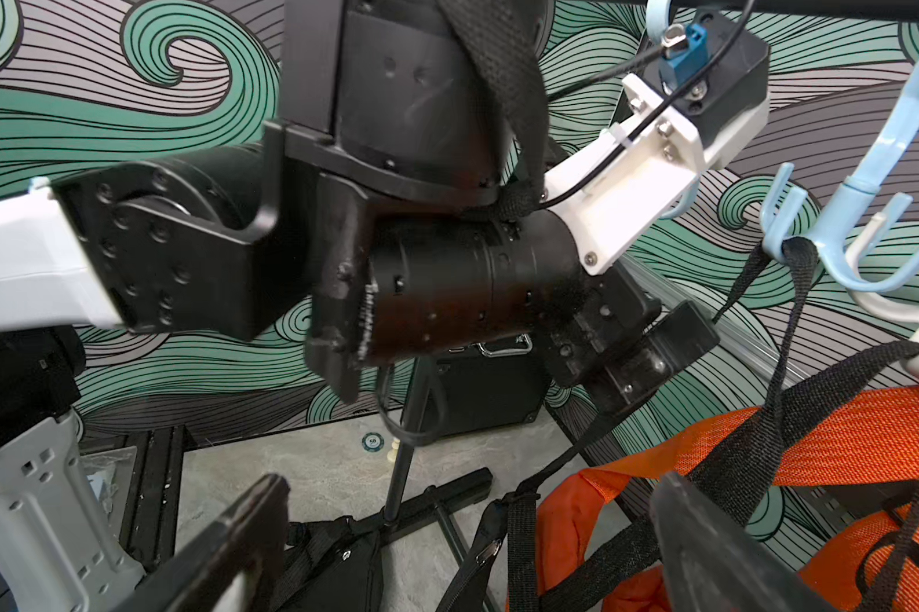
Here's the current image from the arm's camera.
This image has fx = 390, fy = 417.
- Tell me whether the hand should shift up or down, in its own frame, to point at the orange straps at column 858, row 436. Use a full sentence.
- In the gripper's frame, pointing straight at the orange straps at column 858, row 436 requires the gripper to move down.
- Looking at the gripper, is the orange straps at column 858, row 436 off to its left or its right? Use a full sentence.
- The orange straps at column 858, row 436 lie to the gripper's right.
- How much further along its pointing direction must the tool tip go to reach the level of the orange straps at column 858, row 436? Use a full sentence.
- Along the gripper's pointing direction, the orange straps at column 858, row 436 lie ahead of the fingertips by 7.5 centimeters.
